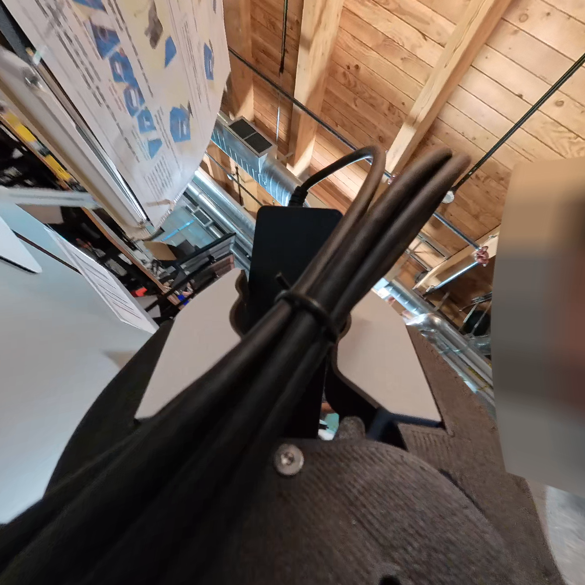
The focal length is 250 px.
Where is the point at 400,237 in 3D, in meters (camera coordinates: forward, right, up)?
(0.064, 0.028, 0.014)

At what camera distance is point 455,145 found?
2.25 metres

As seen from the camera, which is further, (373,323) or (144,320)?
(144,320)

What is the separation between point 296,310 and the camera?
60 mm

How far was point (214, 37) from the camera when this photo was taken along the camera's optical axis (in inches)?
17.24

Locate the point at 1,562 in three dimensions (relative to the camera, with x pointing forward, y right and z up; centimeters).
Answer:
(3.9, -4.6, -4.3)

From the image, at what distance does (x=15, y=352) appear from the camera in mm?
186

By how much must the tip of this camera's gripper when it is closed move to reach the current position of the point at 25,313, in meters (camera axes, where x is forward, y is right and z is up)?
(0.090, -0.254, -0.029)

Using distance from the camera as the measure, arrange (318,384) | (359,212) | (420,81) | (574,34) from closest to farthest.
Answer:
(359,212) → (318,384) → (574,34) → (420,81)

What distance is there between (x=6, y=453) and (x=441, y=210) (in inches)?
130.91

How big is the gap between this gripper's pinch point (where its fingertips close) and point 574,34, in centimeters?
261.9

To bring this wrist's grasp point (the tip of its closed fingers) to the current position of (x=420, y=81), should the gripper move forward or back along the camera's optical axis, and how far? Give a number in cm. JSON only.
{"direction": "forward", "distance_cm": 199.0}

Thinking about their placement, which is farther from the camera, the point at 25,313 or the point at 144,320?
the point at 144,320

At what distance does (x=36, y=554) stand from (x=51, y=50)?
0.32 metres

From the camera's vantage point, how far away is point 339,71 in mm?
2571

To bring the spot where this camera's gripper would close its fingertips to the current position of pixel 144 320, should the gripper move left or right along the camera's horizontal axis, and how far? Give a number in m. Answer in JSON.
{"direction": "left", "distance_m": 0.394}

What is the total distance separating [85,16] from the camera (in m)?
0.21

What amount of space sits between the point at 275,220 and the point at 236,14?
13.512 feet

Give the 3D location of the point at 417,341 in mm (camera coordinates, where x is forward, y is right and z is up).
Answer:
(84, 43, -17)

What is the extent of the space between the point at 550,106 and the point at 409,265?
207.7cm

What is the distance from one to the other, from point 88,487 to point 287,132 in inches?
170.78

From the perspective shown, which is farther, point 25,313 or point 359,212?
point 25,313

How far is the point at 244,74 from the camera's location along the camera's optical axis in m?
3.35

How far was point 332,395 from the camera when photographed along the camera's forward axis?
0.246 ft

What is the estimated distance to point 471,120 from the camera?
205.0 centimetres

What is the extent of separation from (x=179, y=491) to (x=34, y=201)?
0.45 metres

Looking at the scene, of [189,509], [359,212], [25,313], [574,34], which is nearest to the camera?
[189,509]
